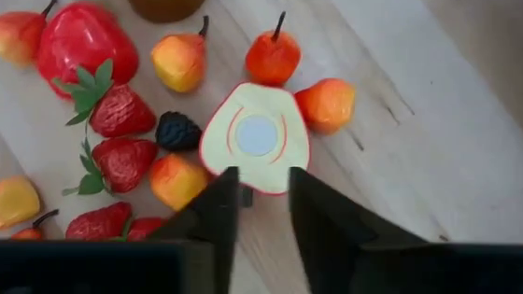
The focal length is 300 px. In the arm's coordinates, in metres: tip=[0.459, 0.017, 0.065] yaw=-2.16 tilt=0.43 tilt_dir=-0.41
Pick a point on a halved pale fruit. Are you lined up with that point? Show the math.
Halved pale fruit: at (255, 136)
Where the gripper would land: (264, 170)
Gap right in the picture: about -0.005 m
Gap up in the picture: about 0.016 m
Picture right, in the arm's axes = (cos(yaw), sin(yaw)) = (cos(-2.16), sin(-2.16)) = (-0.556, -0.831)
Picture up, in the arm's axes = (-sin(yaw), cos(yaw)) = (0.831, -0.556)
Move = gap right * picture right + gap up * picture up = -0.005 * (-0.556, -0.831) + 0.016 * (0.831, -0.556) = (0.016, -0.005) m
Target = tip + move = (0.459, 0.017) + (0.016, -0.005) = (0.475, 0.012) m
Length of the move = sqrt(0.016^2 + (-0.005)^2) = 0.017 m
Lined up (within 0.02 m)? 0.017 < 0.02, so yes
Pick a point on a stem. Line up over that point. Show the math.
Stem: at (277, 31)
Where the gripper would land: (264, 170)
Gap right in the picture: about 0.007 m
Gap up in the picture: about 0.066 m
Picture right, in the arm's axes = (cos(yaw), sin(yaw)) = (cos(-2.16), sin(-2.16)) = (-0.556, -0.831)
Picture up, in the arm's axes = (-sin(yaw), cos(yaw)) = (0.831, -0.556)
Move = gap right * picture right + gap up * picture up = 0.007 * (-0.556, -0.831) + 0.066 * (0.831, -0.556) = (0.051, -0.043) m
Target = tip + move = (0.459, 0.017) + (0.051, -0.043) = (0.510, -0.026) m
Length of the move = sqrt(0.051^2 + (-0.043)^2) = 0.067 m
Already lined up (within 0.02 m)? 0.067 >= 0.02, so no
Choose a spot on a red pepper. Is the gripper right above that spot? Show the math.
Red pepper: at (84, 38)
Where the gripper would land: (264, 170)
Gap right in the picture: about -0.100 m
Gap up in the picture: about 0.071 m
Picture right, in the arm's axes = (cos(yaw), sin(yaw)) = (cos(-2.16), sin(-2.16)) = (-0.556, -0.831)
Picture up, in the arm's axes = (-sin(yaw), cos(yaw)) = (0.831, -0.556)
Move = gap right * picture right + gap up * picture up = -0.100 * (-0.556, -0.831) + 0.071 * (0.831, -0.556) = (0.115, 0.044) m
Target = tip + move = (0.459, 0.017) + (0.115, 0.044) = (0.574, 0.061) m
Length of the move = sqrt(0.115^2 + 0.044^2) = 0.123 m
Lined up (within 0.02 m)? 0.123 >= 0.02, so no
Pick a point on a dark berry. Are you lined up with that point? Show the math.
Dark berry: at (177, 134)
Where the gripper would land: (264, 170)
Gap right in the picture: about -0.047 m
Gap up in the picture: about 0.018 m
Picture right, in the arm's axes = (cos(yaw), sin(yaw)) = (cos(-2.16), sin(-2.16)) = (-0.556, -0.831)
Picture up, in the arm's axes = (-sin(yaw), cos(yaw)) = (0.831, -0.556)
Move = gap right * picture right + gap up * picture up = -0.047 * (-0.556, -0.831) + 0.018 * (0.831, -0.556) = (0.041, 0.029) m
Target = tip + move = (0.459, 0.017) + (0.041, 0.029) = (0.500, 0.046) m
Length of the move = sqrt(0.041^2 + 0.029^2) = 0.050 m
Lined up (within 0.02 m)? 0.050 >= 0.02, so no
